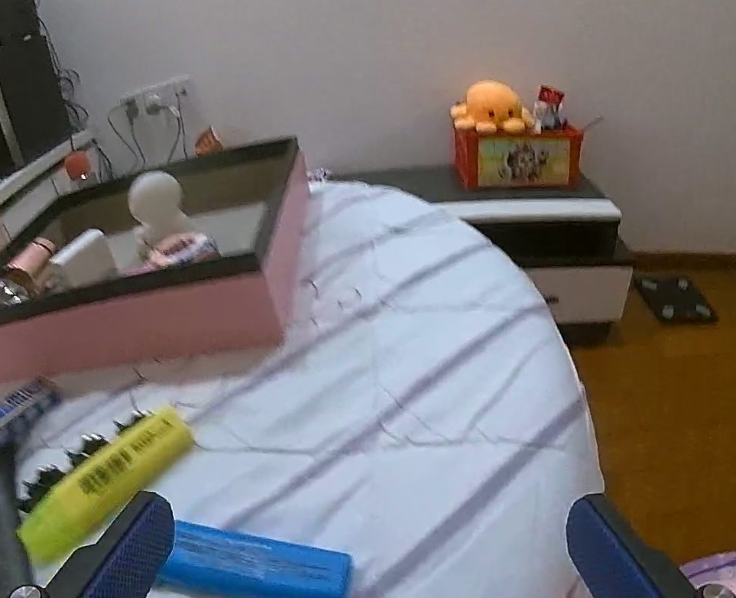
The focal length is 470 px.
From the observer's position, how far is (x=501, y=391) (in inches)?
8.37

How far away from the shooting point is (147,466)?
7.47 inches

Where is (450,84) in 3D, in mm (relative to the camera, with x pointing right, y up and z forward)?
(233, 622, 1247)

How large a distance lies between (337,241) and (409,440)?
0.19 m

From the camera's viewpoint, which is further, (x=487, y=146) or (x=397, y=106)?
(x=397, y=106)

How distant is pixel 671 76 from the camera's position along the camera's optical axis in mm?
1156

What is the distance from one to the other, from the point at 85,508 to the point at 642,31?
1622 mm

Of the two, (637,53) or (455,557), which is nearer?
(455,557)

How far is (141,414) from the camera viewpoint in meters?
0.22

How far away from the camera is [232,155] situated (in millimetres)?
431

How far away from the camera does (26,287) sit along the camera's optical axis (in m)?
0.33

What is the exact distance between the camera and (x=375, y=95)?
1270 mm

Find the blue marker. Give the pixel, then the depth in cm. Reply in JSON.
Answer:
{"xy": [254, 565], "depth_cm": 14.1}

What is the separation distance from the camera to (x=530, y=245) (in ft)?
3.68

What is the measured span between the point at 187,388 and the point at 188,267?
0.216 feet

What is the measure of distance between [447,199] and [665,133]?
33.27 inches

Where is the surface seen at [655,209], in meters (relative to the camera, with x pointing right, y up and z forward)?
(1.001, 0.348, 1.422)

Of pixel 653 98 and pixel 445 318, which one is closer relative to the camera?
pixel 445 318
